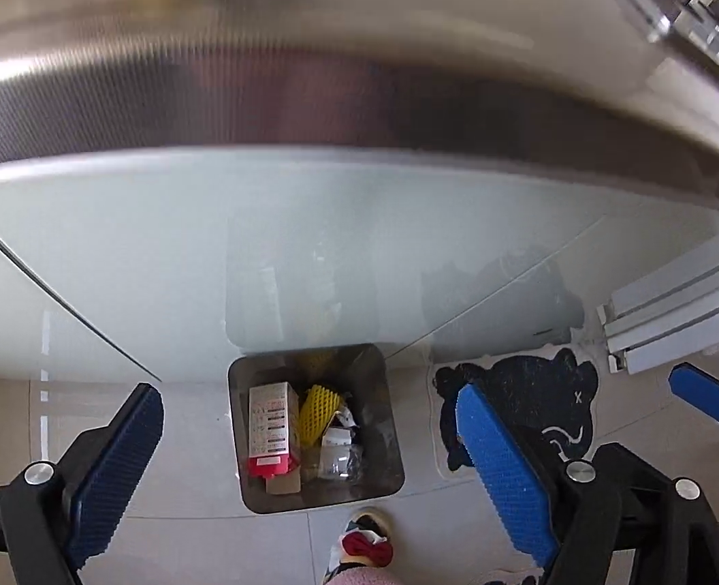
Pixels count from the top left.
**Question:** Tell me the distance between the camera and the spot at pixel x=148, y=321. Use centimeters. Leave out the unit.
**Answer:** 33.8

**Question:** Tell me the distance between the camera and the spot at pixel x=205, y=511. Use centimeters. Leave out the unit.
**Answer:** 70.4

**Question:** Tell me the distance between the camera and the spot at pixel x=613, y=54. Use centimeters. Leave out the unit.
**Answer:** 13.0

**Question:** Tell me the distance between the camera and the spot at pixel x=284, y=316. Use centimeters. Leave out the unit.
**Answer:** 37.1

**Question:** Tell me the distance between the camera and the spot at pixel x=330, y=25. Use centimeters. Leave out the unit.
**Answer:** 8.4

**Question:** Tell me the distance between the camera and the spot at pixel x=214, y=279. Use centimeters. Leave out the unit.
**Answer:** 26.6

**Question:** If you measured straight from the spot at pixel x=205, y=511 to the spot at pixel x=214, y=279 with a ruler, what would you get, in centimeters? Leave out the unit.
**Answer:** 65.3

